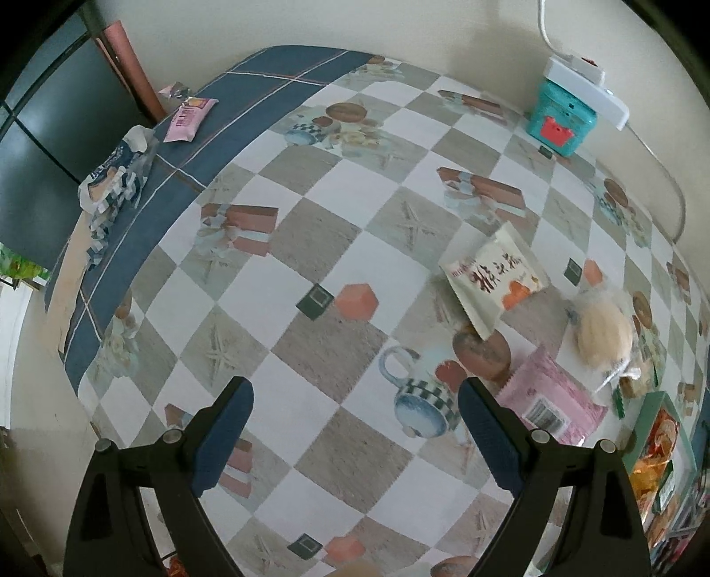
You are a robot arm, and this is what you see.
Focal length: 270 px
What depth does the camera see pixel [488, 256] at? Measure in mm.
Maybe 190 mm.

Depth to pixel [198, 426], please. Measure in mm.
Roughly 72 mm.

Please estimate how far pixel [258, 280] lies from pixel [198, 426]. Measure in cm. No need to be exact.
Just about 16 cm.

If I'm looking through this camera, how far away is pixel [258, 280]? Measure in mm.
Somewhere near 214 mm.

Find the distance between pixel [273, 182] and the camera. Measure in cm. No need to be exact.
Looks like 24 cm.

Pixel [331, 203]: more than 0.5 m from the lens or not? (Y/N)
N

